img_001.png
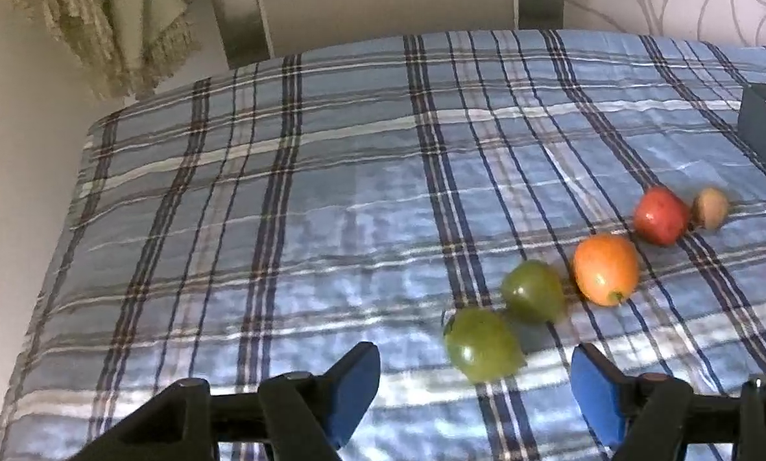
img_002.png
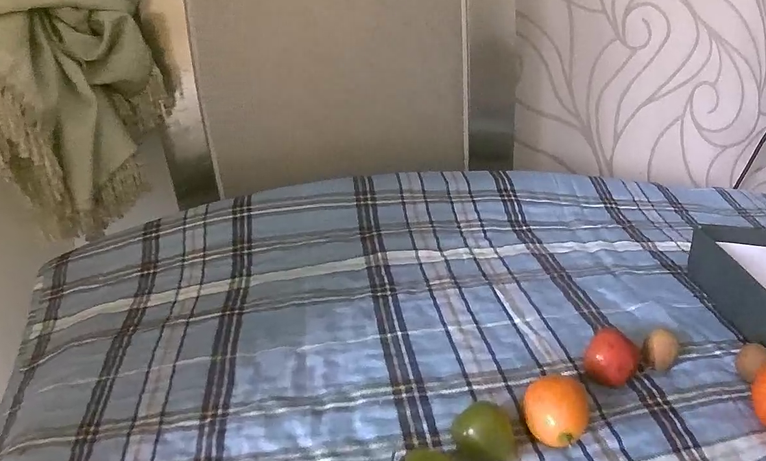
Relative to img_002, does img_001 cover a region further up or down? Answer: down
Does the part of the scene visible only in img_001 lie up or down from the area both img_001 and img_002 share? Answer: down
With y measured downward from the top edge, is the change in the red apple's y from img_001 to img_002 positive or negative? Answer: positive
